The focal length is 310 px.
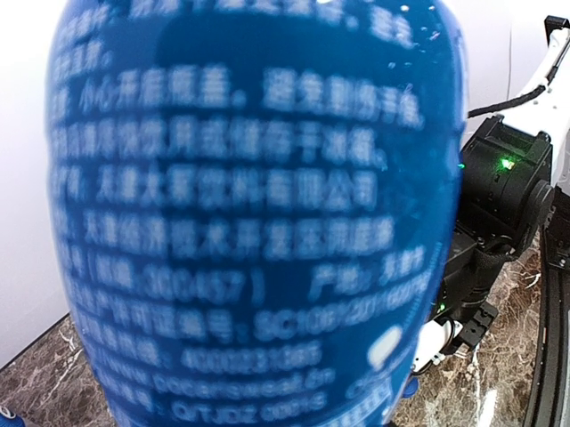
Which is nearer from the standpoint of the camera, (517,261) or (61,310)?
(517,261)

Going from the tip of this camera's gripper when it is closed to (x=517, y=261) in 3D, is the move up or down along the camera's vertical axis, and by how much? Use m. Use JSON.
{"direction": "down", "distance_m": 0.033}

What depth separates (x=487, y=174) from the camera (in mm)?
187

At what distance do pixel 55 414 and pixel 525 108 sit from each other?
67.2 cm

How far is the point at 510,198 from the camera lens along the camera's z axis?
170 mm

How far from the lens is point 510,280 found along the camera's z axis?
40.6cm

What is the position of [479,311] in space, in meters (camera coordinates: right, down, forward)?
(0.222, 0.107, 0.274)

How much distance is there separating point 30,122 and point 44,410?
45.9 centimetres

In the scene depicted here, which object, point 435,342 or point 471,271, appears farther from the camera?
point 435,342

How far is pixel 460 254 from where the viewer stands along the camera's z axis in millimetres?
186

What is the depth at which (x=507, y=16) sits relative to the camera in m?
0.46

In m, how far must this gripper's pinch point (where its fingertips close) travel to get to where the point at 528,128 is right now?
0.24

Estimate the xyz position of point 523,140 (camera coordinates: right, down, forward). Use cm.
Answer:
(18.7, -5.6, 17.6)

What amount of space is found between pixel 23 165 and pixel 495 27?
99.6 centimetres

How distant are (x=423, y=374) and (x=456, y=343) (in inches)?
3.48

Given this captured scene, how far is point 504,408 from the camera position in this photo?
0.819 ft

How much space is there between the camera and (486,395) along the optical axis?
10.73 inches

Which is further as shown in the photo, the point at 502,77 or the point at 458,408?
the point at 502,77

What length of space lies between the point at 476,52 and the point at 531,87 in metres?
0.50

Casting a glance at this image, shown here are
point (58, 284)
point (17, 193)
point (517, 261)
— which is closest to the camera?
point (17, 193)

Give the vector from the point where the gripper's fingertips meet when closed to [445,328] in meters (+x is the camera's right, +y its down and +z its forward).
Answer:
(0.162, 0.058, 0.163)

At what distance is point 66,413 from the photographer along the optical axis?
307mm

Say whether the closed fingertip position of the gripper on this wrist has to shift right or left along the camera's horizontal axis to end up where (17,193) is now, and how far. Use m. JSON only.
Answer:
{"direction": "left", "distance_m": 0.435}

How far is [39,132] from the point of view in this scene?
0.39 metres

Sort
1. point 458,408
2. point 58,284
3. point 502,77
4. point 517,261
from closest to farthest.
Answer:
1. point 458,408
2. point 517,261
3. point 58,284
4. point 502,77

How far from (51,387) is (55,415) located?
56mm

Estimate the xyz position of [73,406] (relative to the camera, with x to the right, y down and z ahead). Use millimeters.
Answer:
(-302, 283, 319)
